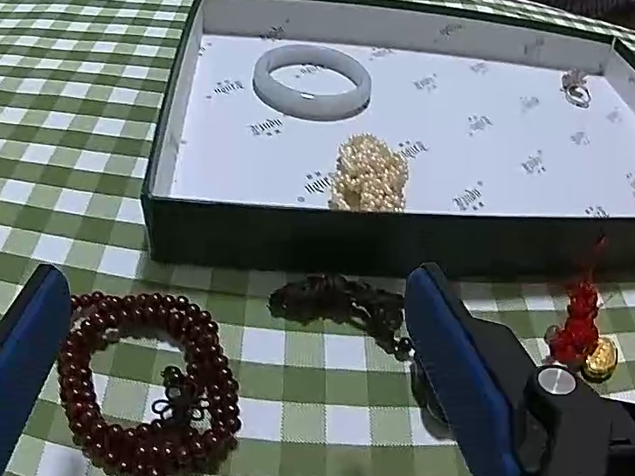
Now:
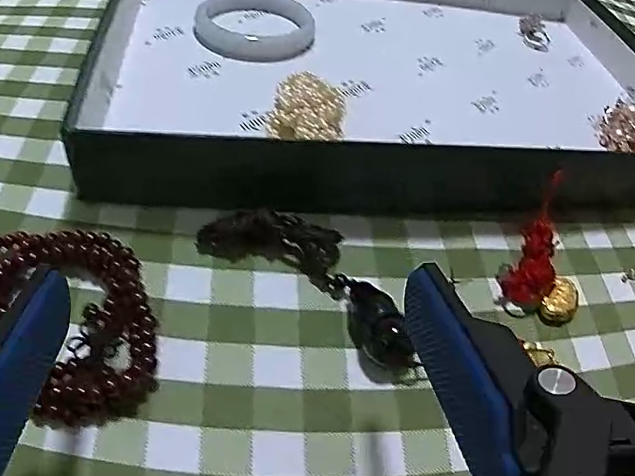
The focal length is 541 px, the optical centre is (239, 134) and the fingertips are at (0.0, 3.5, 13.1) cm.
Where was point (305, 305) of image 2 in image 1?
[372, 367]
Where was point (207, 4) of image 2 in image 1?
[266, 58]
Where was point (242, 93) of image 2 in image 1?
[303, 155]
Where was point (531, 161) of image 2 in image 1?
[579, 229]
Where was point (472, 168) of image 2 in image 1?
[525, 236]
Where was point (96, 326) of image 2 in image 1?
[180, 389]
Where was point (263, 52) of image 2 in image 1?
[322, 111]
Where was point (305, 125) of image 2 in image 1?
[370, 191]
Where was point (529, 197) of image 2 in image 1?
[576, 264]
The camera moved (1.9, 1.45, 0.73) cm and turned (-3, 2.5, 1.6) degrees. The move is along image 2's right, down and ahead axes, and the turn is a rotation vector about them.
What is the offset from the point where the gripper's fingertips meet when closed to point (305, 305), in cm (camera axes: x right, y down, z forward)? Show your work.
Same point in image 1: (372, 367)
Lens distortion: too large to triangulate
Estimated depth: about 17.0 cm
Right of the camera: about 2.2 cm
Down from the camera: about 5.6 cm
From the fingertips = (right, down, depth) - fingertips = (2.2, 5.6, 17.0) - (0.0, 3.5, 13.1) = (2.2, 2.1, 3.9) cm
Between the fingers? no
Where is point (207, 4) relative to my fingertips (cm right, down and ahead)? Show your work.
Same point in image 1: (266, 58)
Lens distortion: small
With the camera's turn undone = (266, 58) rotated by (3, -2.5, -1.6) degrees = (240, 29)
Parallax in x = 240 - 207 = 33 px
Pixels from centre = 240 - 239 = 1 px
Depth = (focal length * move right - pixels from centre * move ahead) / parallax = (541 * 1.9 - 1 * 0.73) / 33 = (1027.9 - 0.73) / 33 = 1027.17 / 33 = 31.1 cm
Right of the camera: about -1.9 cm
Down from the camera: about -7.7 cm
From the fingertips = (right, down, depth) - fingertips = (-1.9, -7.7, 31.1) - (0.0, 3.5, 13.1) = (-1.9, -11.2, 18.0) cm
Between the fingers? no
